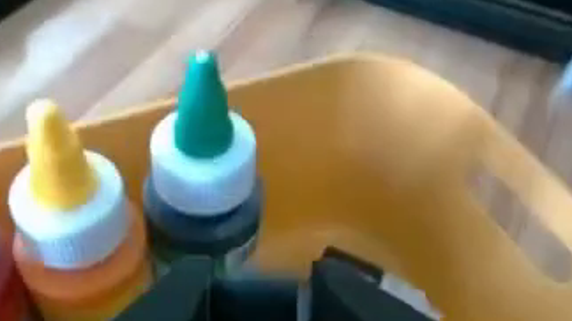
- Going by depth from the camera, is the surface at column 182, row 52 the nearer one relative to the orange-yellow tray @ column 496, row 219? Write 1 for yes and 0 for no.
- 0
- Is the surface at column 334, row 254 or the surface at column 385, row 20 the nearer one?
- The surface at column 334, row 254
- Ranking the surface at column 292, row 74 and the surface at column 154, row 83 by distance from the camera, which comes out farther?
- The surface at column 154, row 83
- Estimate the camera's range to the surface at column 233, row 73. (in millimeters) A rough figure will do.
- 329 millimeters
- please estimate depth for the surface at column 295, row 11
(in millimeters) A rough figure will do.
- 381 millimeters
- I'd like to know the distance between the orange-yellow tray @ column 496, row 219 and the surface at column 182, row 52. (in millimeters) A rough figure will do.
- 214 millimeters
